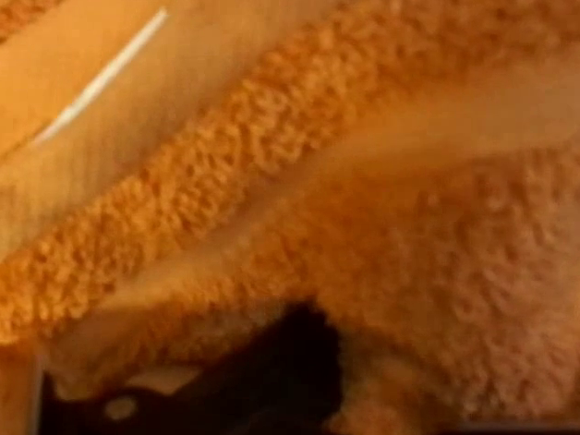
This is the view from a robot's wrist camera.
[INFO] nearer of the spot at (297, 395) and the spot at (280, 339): The spot at (297, 395)
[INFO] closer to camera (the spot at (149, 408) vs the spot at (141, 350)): The spot at (149, 408)
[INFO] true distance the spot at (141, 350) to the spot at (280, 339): 3 centimeters
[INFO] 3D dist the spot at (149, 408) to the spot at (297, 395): 2 centimeters
